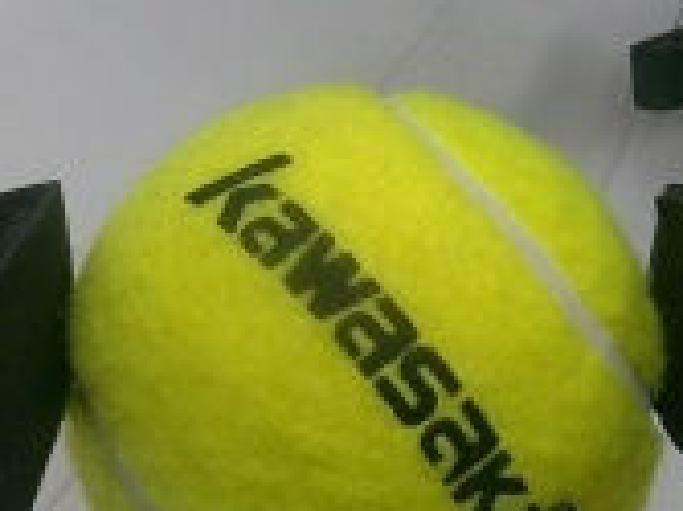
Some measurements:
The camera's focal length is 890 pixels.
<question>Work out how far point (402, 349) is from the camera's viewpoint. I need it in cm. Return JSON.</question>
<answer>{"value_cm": 8.7}</answer>
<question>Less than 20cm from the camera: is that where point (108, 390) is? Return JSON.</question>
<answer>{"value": true}</answer>
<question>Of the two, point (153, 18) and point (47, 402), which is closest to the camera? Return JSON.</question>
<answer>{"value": "point (47, 402)"}</answer>
